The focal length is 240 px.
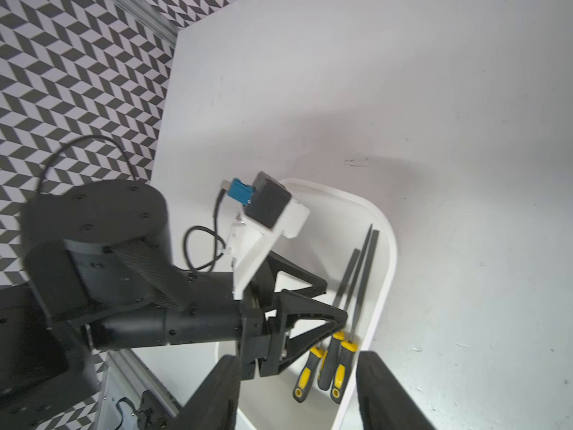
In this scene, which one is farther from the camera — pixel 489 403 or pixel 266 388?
pixel 266 388

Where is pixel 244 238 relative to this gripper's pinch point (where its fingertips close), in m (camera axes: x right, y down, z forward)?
(-0.026, -0.036, 0.084)

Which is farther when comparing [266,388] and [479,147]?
[266,388]

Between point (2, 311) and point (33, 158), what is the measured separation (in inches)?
19.87

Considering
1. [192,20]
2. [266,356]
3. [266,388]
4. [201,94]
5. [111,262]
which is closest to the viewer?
[111,262]

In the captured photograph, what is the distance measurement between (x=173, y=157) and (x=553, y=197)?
553mm

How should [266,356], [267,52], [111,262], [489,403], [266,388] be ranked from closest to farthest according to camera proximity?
[111,262], [266,356], [489,403], [266,388], [267,52]

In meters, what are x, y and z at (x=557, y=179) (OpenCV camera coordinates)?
(0.213, -0.026, 0.203)

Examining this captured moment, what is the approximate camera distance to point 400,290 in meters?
0.246

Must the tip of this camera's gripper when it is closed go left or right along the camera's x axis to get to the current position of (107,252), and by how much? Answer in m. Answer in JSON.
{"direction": "left", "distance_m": 0.082}

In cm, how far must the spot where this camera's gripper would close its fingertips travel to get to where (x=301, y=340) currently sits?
12.1

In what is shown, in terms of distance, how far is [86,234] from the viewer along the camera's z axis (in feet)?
0.361

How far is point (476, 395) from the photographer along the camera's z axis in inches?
8.16

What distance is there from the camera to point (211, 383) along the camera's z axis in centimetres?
7.1

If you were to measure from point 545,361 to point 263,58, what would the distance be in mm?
464

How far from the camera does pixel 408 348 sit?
0.235m

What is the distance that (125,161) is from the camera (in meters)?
0.581

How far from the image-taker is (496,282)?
211mm

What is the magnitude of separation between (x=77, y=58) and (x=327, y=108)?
21.56 inches

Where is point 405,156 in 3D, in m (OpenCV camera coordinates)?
(0.125, -0.057, 0.263)

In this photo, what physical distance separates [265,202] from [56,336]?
136mm

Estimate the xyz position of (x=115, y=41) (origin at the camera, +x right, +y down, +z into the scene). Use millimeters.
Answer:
(-388, -364, 529)

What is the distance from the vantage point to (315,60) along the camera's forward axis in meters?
0.342

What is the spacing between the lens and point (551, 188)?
20.4 centimetres

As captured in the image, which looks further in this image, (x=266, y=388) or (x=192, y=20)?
(x=192, y=20)

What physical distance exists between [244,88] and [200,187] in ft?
0.590

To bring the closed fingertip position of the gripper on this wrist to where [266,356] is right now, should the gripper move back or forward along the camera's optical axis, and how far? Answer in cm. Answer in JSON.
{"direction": "forward", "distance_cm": 8.5}
